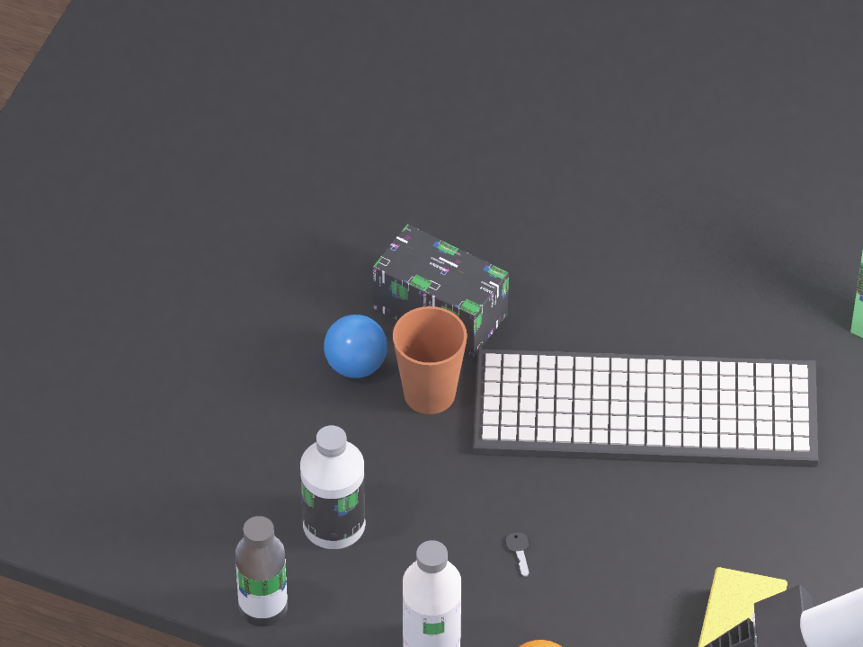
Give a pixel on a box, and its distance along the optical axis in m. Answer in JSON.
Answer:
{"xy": [440, 284], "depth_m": 3.938}

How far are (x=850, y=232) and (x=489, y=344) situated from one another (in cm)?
42.5

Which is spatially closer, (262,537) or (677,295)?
(262,537)

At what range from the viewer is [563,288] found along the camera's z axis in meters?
4.027

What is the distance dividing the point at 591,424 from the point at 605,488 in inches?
2.91

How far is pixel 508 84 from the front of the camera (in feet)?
13.804

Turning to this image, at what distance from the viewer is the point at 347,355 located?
3905 millimetres

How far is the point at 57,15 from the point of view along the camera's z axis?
5.519m

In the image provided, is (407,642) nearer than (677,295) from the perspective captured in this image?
Yes

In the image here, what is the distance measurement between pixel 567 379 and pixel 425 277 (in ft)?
0.606

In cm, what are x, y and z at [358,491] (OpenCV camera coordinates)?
(-7.4, 16.9, 376.1)

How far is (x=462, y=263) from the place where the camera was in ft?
12.976

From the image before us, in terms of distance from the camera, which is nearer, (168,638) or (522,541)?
(522,541)

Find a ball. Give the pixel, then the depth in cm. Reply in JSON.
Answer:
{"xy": [355, 346], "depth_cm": 390.3}

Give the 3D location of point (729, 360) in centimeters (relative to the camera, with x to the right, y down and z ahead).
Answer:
(31.5, 3.9, 395.0)

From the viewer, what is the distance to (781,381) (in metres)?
3.929

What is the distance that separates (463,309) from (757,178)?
412mm

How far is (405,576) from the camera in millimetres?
3653

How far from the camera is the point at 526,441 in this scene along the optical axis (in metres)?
3.884
